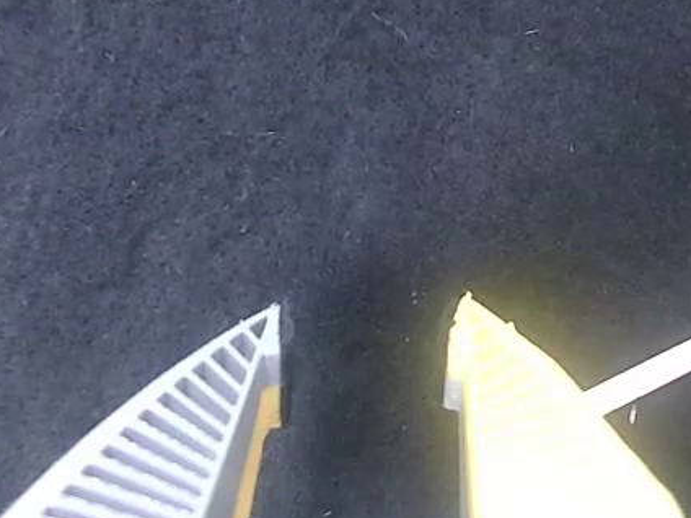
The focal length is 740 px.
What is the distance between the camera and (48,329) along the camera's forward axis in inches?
5.77

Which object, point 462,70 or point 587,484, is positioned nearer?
point 587,484

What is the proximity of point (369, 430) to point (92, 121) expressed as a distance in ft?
0.274

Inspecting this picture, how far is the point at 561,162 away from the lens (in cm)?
15.4

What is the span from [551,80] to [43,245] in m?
0.109

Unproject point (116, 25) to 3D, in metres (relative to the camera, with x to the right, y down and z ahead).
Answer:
(-0.046, -0.047, 0.150)

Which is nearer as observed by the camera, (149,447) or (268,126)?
(149,447)

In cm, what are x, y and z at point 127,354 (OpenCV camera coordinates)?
(-4.2, 1.8, 14.7)

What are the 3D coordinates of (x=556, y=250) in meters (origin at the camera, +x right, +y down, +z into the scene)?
(0.044, -0.002, 0.154)

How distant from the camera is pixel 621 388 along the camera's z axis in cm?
15.5

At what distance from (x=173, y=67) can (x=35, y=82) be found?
0.027 m

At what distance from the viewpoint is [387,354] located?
0.497ft

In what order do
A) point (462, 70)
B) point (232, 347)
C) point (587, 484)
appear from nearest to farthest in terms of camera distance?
point (587, 484) < point (232, 347) < point (462, 70)

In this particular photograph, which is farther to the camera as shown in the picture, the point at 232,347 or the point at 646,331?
the point at 646,331

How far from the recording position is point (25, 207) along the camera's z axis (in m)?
0.148

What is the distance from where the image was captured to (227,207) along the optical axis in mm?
150

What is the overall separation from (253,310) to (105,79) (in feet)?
0.182

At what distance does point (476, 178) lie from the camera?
0.153 metres

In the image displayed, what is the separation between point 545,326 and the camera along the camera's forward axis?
0.504 feet

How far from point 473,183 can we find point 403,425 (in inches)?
2.04

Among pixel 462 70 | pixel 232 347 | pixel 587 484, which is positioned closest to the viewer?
pixel 587 484

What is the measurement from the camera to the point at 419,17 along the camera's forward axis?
0.153m

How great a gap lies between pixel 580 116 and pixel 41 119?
0.363ft
